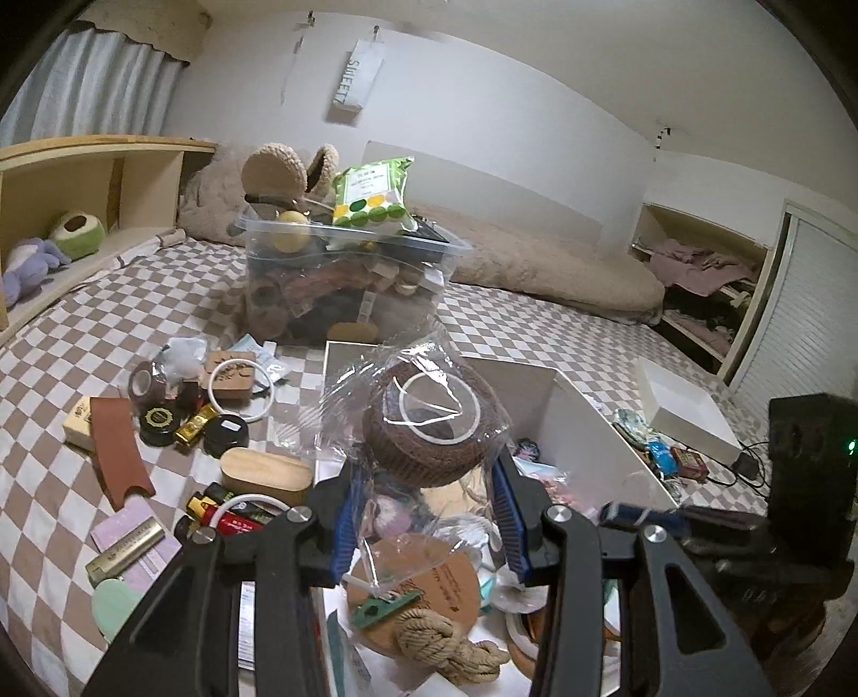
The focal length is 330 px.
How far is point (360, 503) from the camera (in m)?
0.096
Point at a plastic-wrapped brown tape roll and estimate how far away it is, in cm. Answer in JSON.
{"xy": [427, 429], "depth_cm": 10.1}
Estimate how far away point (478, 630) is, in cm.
19.2
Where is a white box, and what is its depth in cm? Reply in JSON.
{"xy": [674, 415], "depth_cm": 51.4}
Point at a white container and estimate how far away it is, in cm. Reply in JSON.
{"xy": [546, 407], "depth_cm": 38.1}
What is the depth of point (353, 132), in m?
0.989
